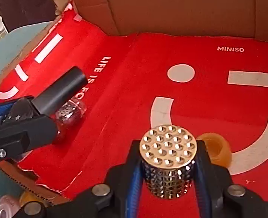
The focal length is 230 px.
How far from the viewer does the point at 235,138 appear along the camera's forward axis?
19.0 centimetres

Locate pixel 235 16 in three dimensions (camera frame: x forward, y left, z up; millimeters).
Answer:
(253, -127, 117)

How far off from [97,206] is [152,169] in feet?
0.101

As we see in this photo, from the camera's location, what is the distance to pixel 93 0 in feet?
1.079

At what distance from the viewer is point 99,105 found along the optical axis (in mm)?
267

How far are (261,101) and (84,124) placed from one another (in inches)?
7.51

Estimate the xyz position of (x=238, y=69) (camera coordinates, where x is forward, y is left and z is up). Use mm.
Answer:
(244, -120, 45)

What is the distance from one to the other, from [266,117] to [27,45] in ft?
1.014

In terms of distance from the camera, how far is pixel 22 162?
227 millimetres

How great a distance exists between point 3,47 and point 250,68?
0.573 m

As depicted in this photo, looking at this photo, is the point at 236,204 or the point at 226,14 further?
the point at 226,14

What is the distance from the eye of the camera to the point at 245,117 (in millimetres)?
202

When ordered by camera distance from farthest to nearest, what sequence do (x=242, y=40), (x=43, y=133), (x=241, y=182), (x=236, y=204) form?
(x=242, y=40) > (x=241, y=182) > (x=43, y=133) > (x=236, y=204)

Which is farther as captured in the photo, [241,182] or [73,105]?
[73,105]

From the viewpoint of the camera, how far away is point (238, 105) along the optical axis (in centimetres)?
21.4

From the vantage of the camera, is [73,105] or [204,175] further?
[73,105]

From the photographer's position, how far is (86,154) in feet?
0.739

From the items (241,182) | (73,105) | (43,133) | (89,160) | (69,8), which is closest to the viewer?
(43,133)

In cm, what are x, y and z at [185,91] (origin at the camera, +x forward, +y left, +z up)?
(24.5, -5.6, 1.9)

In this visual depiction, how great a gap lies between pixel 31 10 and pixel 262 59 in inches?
44.89

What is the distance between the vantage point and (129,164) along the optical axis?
0.324ft

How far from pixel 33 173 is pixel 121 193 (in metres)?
0.160

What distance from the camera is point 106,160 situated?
0.706ft
